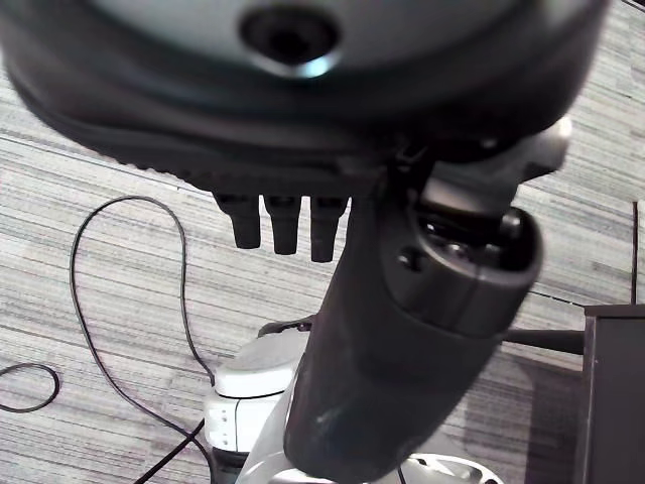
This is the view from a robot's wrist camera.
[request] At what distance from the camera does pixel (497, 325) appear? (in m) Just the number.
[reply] 0.063
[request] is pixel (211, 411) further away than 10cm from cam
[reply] Yes.
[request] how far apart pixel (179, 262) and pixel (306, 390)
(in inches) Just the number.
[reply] 20.8
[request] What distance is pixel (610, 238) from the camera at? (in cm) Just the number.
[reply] 78.2
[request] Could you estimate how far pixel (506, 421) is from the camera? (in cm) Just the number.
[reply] 63.9
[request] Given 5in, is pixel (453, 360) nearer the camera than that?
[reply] Yes.
